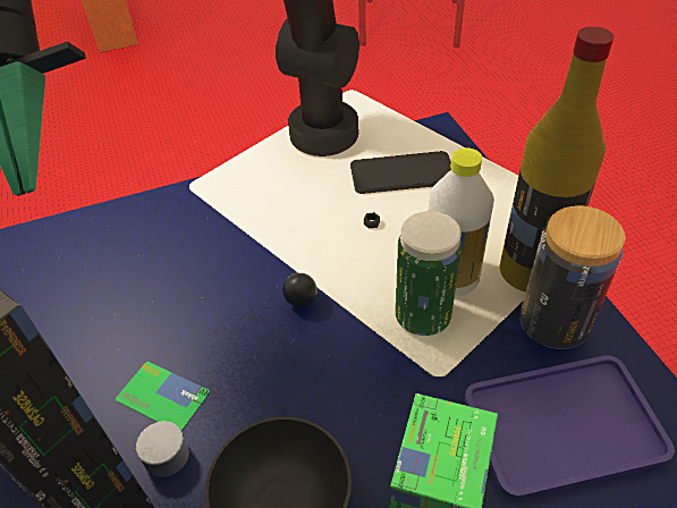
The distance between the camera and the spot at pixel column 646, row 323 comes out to 162.5 centimeters.
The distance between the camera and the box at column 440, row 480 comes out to 46.1 centimeters.
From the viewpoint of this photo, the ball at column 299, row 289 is 72.0 centimeters away.
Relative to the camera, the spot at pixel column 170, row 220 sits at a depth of 85.9 centimeters.
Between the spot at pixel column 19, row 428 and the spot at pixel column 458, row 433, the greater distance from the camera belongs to the spot at pixel column 458, row 433.
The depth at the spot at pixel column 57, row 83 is 253.7 centimeters.
